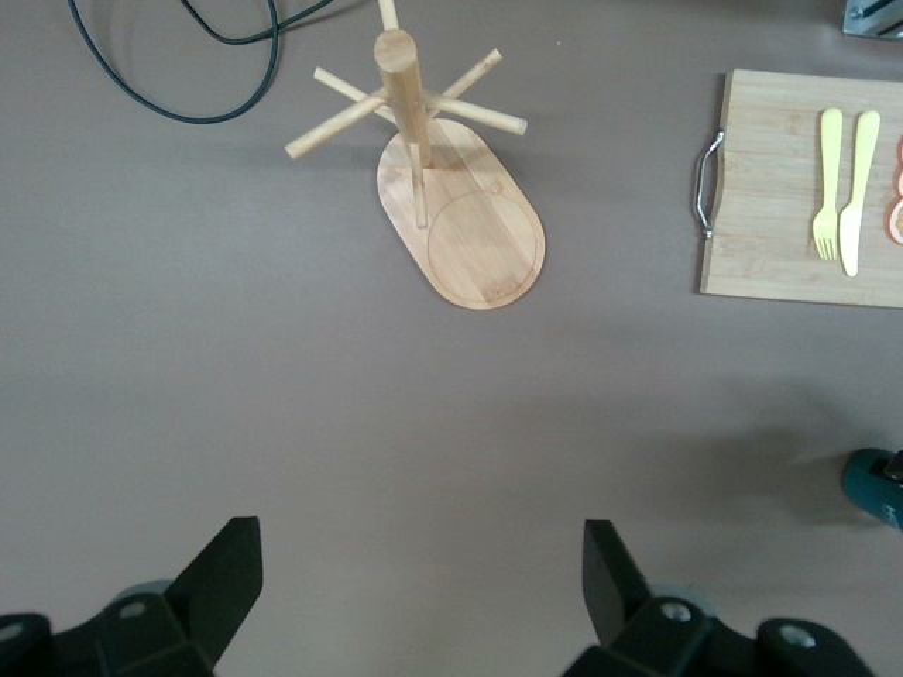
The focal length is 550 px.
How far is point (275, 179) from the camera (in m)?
0.593
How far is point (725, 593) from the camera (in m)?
0.660
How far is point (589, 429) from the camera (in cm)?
63.3
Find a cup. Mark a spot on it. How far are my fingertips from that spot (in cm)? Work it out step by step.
Where the fingertips would meet: at (421, 551), depth ≈ 16.4 cm
Cup: at (878, 483), depth ≈ 59.4 cm
Forward = object depth − fingertip depth = 59.4 − 16.4 = 43.0 cm
Right of the fingertips ≈ 47.3 cm
Down from the fingertips ≈ 8.9 cm
Straight-line distance = √(forward² + right² + down²) = √(43.0² + 47.3² + 8.9²) = 64.5 cm
